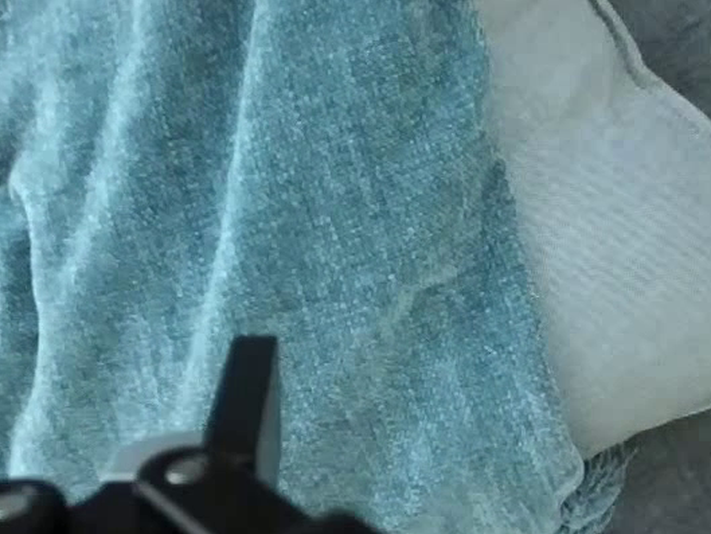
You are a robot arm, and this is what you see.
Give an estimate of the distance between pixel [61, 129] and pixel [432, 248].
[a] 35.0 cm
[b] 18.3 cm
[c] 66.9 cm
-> b
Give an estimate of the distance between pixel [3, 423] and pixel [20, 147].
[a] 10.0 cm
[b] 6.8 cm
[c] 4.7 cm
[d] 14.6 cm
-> d
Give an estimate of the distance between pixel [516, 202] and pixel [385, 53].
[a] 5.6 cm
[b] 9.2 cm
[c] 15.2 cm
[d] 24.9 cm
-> b
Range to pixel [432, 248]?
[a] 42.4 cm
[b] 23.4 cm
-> a
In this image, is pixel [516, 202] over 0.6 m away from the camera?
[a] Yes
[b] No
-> b
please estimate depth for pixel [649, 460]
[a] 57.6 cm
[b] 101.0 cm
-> a
